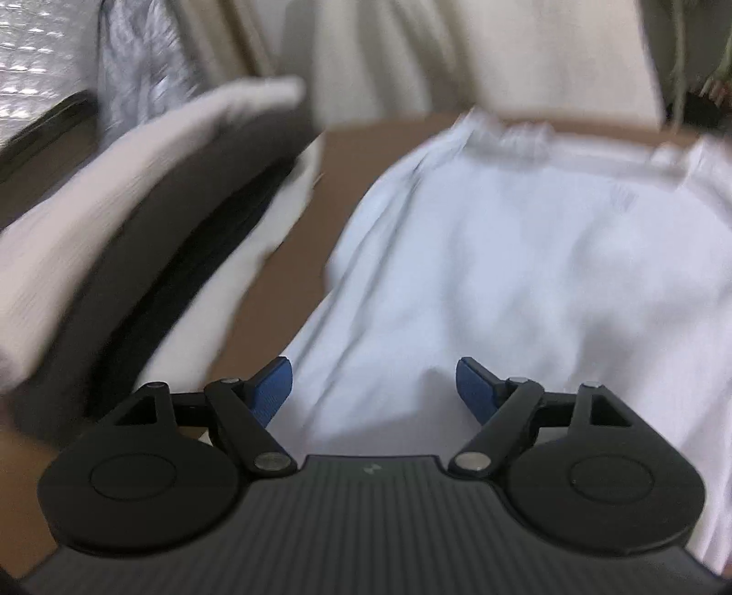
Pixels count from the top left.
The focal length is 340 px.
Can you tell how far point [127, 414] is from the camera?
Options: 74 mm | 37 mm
74 mm

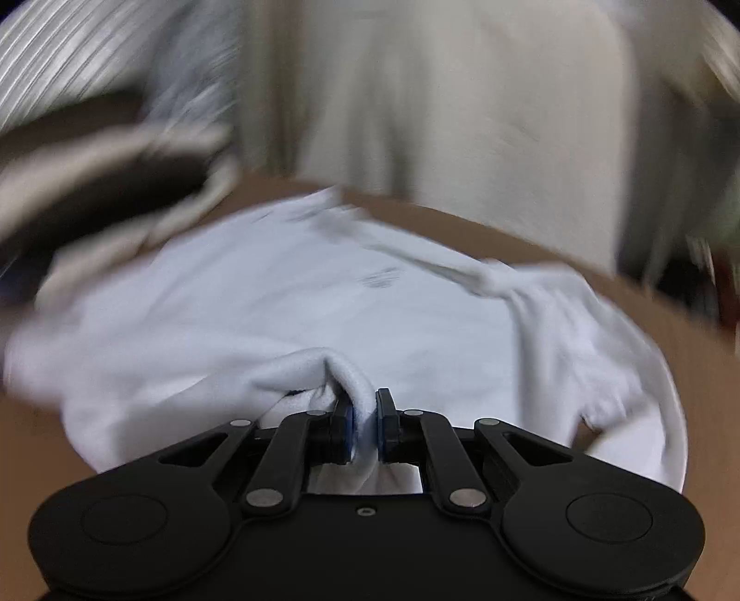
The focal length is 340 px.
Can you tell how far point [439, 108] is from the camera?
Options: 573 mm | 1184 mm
573 mm

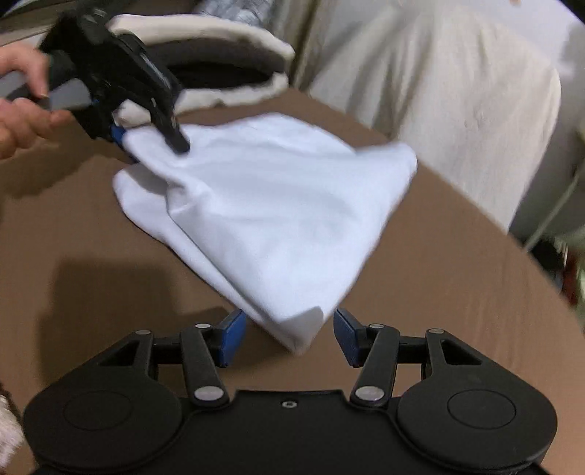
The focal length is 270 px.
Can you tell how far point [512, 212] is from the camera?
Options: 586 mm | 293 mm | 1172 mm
586 mm

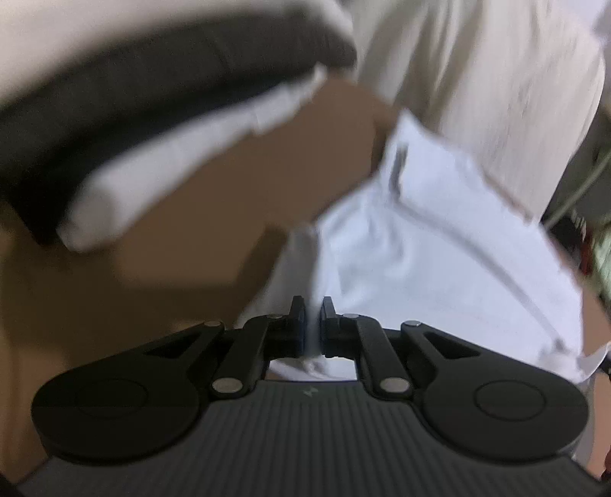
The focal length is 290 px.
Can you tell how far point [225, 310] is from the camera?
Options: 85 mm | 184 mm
184 mm

